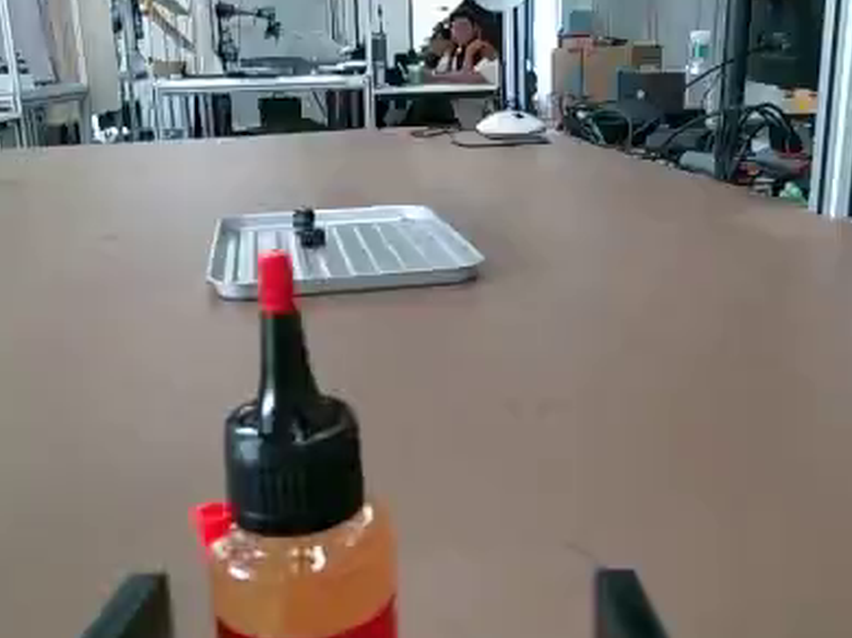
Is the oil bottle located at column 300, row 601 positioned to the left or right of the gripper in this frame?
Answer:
left
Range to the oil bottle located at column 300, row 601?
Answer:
13 cm
